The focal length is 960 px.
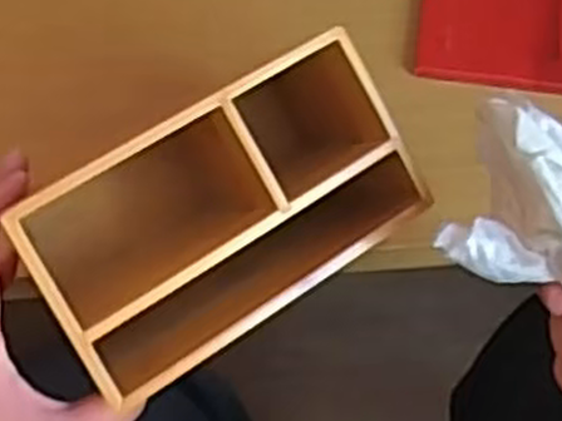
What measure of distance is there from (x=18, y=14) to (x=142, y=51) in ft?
0.274

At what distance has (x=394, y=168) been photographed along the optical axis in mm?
422

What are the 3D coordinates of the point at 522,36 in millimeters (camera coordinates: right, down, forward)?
(141, -101, 547)

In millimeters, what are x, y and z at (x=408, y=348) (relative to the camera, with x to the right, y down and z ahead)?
(126, 135, 958)

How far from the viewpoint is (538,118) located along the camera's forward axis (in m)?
0.383

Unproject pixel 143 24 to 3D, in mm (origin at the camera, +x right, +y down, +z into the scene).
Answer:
(-86, -117, 606)

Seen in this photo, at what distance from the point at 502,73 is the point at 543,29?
0.125 feet

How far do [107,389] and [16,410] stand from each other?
0.037 m

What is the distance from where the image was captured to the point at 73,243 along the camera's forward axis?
1.599ft

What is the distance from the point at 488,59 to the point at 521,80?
23 millimetres

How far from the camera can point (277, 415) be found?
0.993 m

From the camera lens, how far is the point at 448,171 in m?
0.509

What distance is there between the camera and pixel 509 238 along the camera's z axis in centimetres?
37.8

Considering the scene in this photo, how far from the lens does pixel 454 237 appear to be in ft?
1.237

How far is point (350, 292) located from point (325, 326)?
0.139 feet

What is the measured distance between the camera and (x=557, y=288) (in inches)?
14.55

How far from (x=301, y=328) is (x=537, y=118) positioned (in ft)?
2.051

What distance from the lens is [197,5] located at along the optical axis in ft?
1.990
